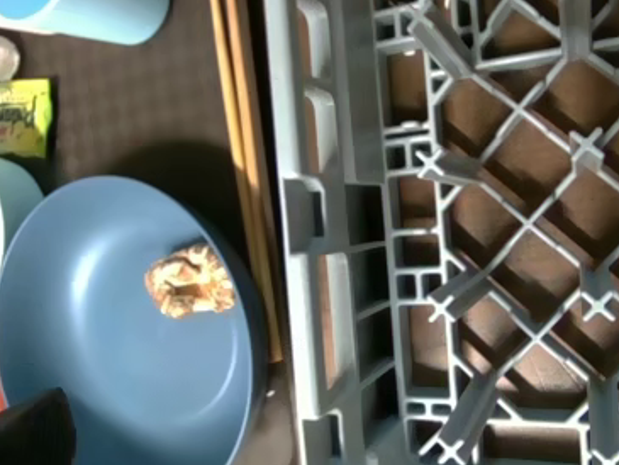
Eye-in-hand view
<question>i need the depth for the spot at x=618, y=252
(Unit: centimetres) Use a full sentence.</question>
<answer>The camera is separated from the spot at x=618, y=252 by 23.7 cm.</answer>
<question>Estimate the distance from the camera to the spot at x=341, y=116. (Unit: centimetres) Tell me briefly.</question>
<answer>The camera depth at the spot at x=341, y=116 is 24.7 cm.</answer>
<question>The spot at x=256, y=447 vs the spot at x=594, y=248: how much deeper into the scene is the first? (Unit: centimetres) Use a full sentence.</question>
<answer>The distance from the camera to the spot at x=256, y=447 exceeds that to the spot at x=594, y=248 by 9.2 cm.</answer>
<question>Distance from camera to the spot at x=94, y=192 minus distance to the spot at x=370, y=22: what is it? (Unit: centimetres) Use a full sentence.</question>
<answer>Seen from the camera, the spot at x=94, y=192 lies further off than the spot at x=370, y=22 by about 5.9 cm.</answer>
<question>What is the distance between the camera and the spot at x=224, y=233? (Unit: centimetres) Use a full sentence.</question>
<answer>The range from the camera to the spot at x=224, y=233 is 34.9 cm.</answer>
